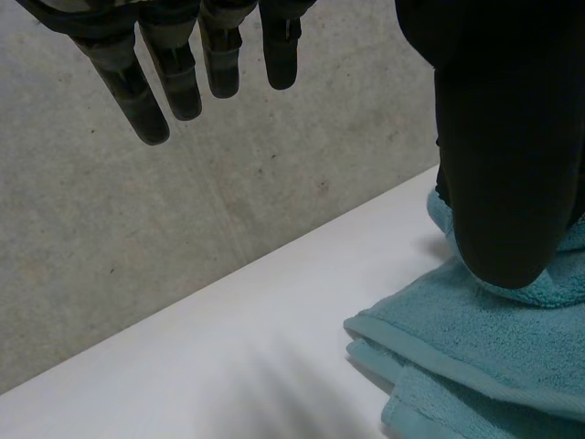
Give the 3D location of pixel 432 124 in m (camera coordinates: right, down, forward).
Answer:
(0.330, -0.232, 0.846)

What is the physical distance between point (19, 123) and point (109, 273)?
0.860 ft

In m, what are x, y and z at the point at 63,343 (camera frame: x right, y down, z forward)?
(-0.372, 0.196, 0.576)

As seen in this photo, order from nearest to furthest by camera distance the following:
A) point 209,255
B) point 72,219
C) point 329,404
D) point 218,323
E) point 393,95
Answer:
point 329,404 → point 218,323 → point 72,219 → point 209,255 → point 393,95

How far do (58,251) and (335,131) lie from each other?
0.547 m

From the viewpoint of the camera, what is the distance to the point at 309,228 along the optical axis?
0.734 m

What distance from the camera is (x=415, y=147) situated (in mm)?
828

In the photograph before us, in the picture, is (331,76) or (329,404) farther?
(331,76)

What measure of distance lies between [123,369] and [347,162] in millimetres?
550

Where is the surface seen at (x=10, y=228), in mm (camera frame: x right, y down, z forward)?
(-429, 9, 539)

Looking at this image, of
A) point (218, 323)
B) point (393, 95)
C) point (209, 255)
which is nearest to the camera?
point (218, 323)

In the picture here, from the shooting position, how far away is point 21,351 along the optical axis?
0.555 metres

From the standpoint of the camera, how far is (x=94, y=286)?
589 mm

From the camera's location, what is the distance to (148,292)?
24.49 inches

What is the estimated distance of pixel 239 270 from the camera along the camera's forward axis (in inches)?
26.34

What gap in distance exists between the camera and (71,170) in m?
0.565

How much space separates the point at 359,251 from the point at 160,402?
0.345 metres

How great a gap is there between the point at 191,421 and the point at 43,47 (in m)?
0.571

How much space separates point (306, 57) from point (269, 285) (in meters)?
0.455

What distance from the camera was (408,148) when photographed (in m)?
0.820

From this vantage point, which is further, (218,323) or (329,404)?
(218,323)

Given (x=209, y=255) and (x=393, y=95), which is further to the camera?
(x=393, y=95)

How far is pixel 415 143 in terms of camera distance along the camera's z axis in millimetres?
827
